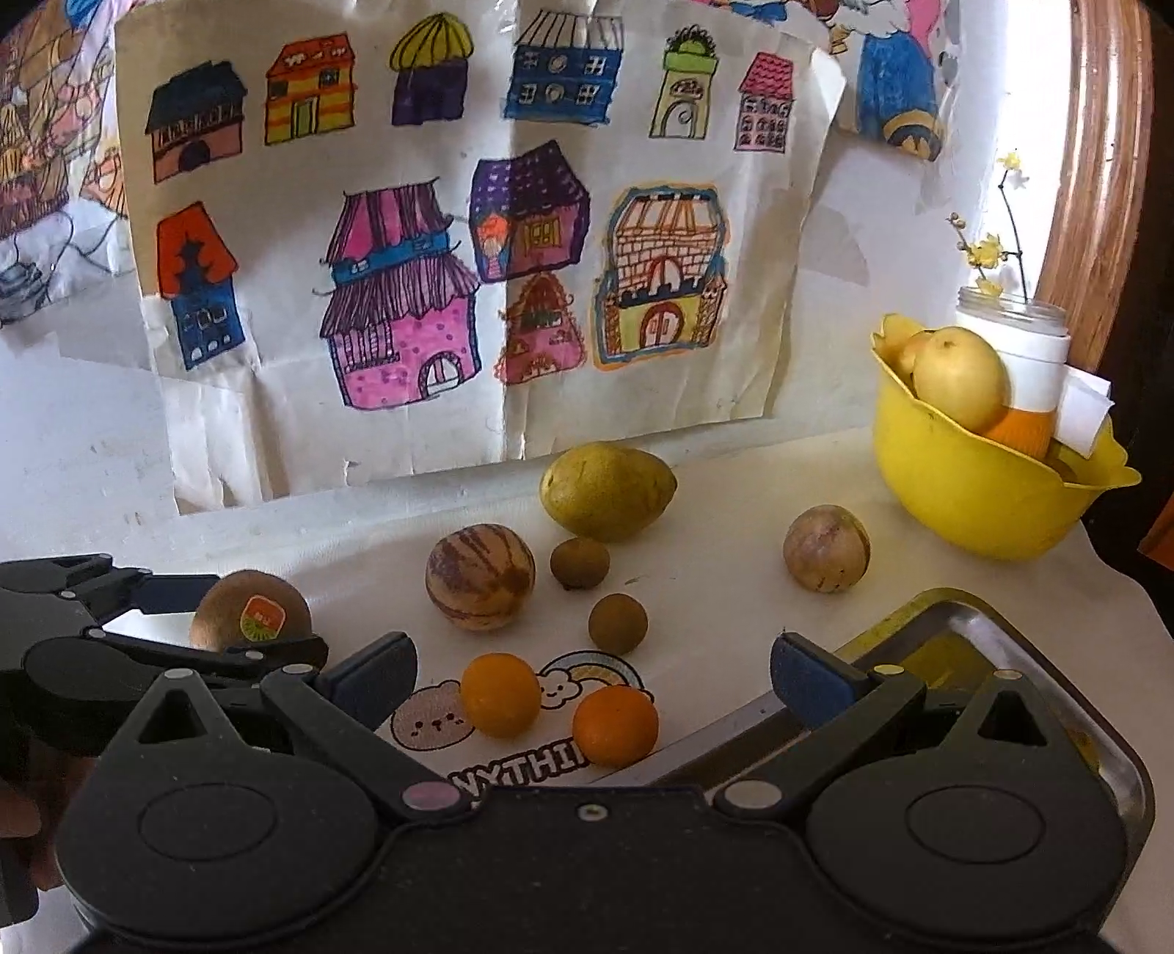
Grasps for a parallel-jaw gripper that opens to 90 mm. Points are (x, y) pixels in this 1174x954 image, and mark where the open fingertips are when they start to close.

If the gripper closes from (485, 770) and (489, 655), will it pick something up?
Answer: Yes

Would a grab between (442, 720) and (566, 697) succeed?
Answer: Yes

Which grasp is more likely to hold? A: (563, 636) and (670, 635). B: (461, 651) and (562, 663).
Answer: A

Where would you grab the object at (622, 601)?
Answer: [[566, 629], [667, 638]]

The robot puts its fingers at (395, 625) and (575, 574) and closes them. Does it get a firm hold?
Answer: Yes

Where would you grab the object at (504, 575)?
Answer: [[412, 619], [558, 577]]

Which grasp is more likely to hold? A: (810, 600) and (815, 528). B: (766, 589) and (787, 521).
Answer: A

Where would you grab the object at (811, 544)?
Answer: [[784, 527], [833, 605]]

